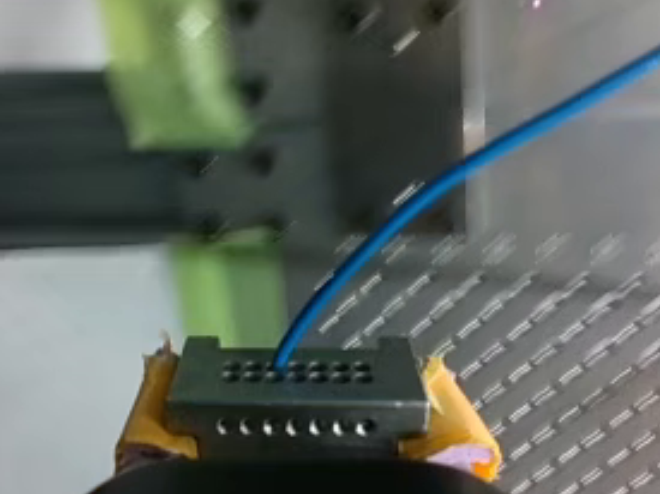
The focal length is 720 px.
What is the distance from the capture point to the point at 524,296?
0.298m

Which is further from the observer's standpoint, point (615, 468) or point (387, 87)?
point (615, 468)

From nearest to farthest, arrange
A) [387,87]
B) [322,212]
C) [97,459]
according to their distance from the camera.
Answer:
1. [387,87]
2. [322,212]
3. [97,459]

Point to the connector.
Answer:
(298, 389)

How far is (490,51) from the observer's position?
0.271m

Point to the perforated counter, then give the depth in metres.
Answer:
[615, 370], 0.302 metres

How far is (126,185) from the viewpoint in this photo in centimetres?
31.7

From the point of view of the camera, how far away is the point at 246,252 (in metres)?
0.314

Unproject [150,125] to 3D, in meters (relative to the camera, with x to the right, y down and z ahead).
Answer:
(-0.076, -0.051, 0.302)

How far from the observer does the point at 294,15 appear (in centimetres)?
27.8

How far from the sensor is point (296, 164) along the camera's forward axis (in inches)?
11.67

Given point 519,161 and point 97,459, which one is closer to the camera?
point 519,161

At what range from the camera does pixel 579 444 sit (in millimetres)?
316

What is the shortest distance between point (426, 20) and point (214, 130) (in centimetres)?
9.3

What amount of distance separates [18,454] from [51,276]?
114 millimetres

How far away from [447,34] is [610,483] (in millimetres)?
203

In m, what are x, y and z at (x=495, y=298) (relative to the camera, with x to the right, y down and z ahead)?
(0.068, 0.021, 0.301)

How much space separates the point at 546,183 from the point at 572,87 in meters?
0.036

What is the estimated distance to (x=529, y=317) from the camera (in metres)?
0.301
